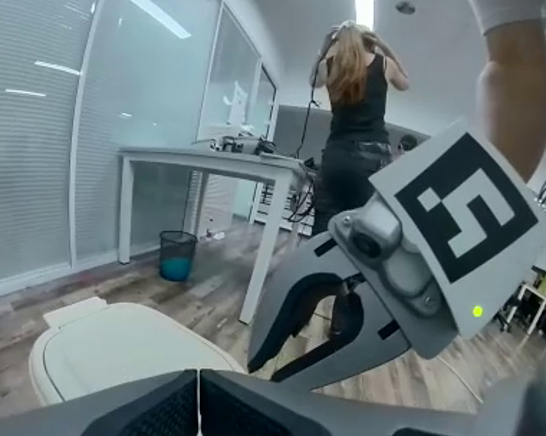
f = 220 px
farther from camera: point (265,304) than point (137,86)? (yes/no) no
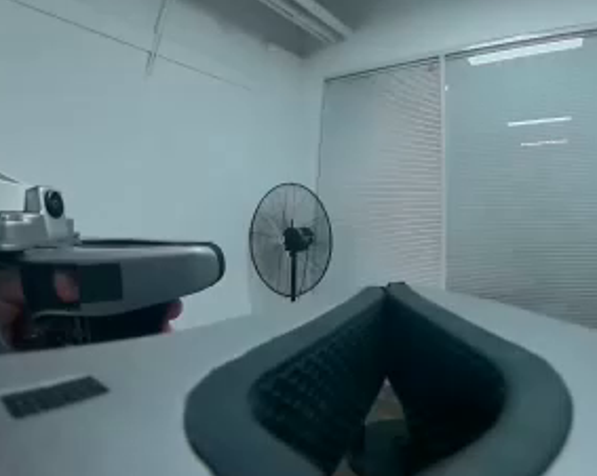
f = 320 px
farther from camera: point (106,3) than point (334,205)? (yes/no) no
